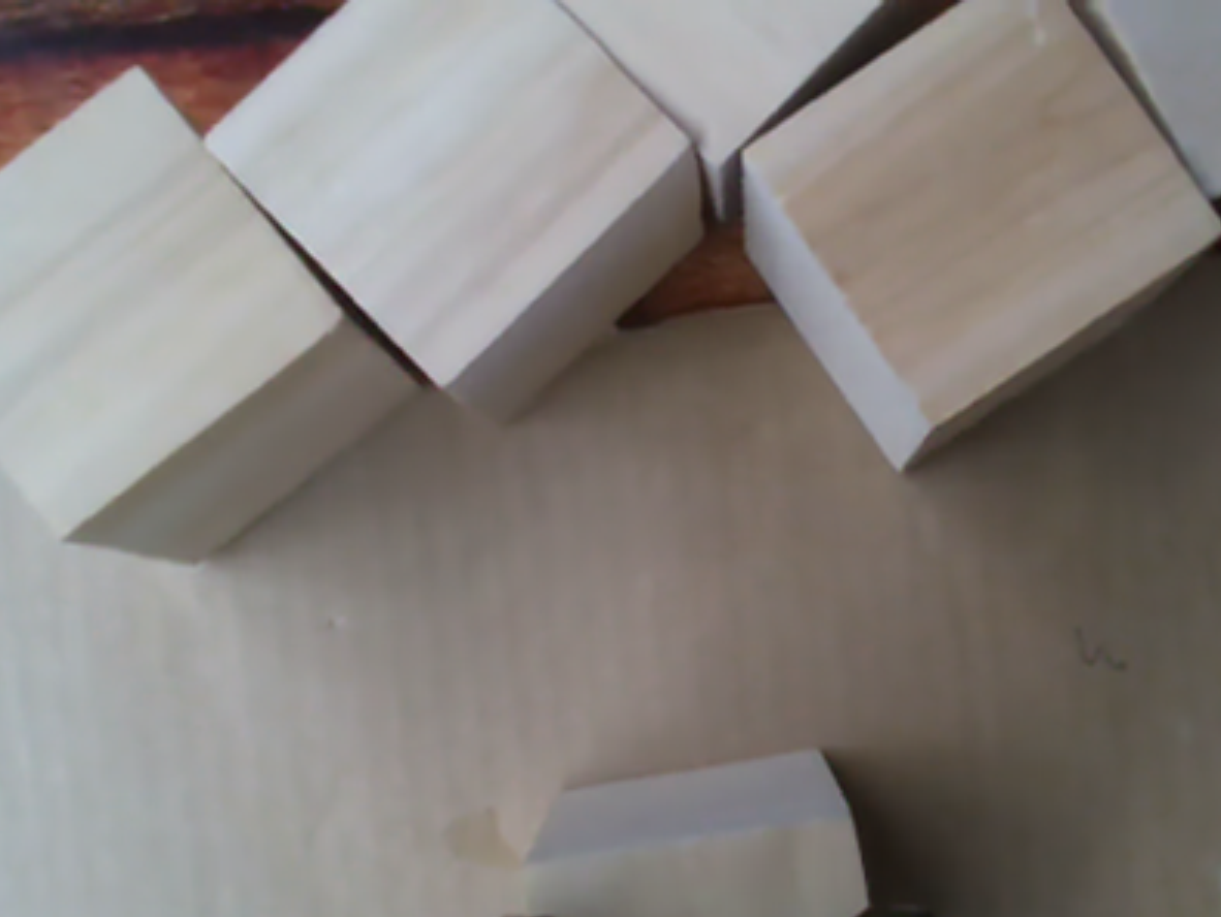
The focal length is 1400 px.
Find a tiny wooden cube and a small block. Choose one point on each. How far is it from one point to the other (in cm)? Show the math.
Tiny wooden cube: pixel (156, 370), depth ≈ 23.7 cm
Small block: pixel (460, 156), depth ≈ 23.9 cm
Gap across the image ≈ 6.3 cm
Depth gap = 23.9 − 23.7 = 0.2 cm
Straight-line distance = √(gap across the image² + depth gap²) = √(6.3² + 0.2²) = 6.3 cm
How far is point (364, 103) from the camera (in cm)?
23.9
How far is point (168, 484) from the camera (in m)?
0.246
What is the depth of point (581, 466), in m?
0.298
